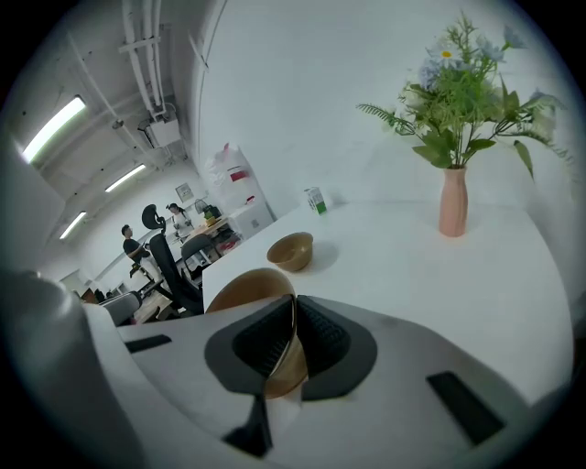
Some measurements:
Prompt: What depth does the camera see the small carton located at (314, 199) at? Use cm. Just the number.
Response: 51.3

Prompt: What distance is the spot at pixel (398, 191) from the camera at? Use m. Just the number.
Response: 0.360

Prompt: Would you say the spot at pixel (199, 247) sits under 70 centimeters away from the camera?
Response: Nope

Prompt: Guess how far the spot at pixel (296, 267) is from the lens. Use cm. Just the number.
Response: 29.5

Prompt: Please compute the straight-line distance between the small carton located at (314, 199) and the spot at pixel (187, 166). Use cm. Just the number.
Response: 554.5

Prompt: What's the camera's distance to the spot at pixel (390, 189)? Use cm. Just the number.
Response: 37.6

